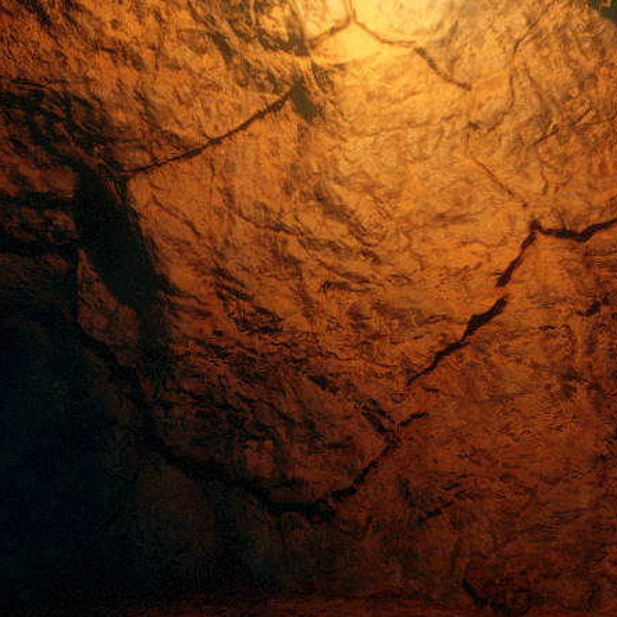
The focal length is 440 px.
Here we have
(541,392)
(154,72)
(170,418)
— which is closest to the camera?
(541,392)

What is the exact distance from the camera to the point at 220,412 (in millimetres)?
4416

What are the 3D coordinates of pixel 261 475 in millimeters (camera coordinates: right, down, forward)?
(-436, 1525, 3897)

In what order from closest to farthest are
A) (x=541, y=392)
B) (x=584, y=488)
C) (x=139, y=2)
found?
(x=584, y=488)
(x=541, y=392)
(x=139, y=2)

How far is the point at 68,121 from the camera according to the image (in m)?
3.74

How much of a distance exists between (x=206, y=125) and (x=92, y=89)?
40.1 inches

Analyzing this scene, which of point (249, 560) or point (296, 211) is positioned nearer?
point (249, 560)

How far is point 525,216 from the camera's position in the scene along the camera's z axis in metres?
3.92

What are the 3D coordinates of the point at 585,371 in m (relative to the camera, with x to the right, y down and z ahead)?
(1.95, 0.47, 3.40)

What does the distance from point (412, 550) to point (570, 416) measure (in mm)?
1370

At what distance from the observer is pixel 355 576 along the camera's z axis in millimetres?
3034

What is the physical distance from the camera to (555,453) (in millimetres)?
2866

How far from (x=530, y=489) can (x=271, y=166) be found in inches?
137

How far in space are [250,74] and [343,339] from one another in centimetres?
255

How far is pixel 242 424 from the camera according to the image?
14.2ft

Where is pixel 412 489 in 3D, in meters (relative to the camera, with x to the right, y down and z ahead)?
(0.74, 1.34, 3.26)

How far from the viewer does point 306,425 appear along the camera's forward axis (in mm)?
4081

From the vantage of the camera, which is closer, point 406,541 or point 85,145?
point 406,541

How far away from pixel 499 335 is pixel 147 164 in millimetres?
3425

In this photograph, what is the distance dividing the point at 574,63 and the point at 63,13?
4.11 metres

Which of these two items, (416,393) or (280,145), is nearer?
(416,393)

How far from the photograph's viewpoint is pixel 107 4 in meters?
3.39

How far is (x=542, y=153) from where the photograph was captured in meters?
4.24
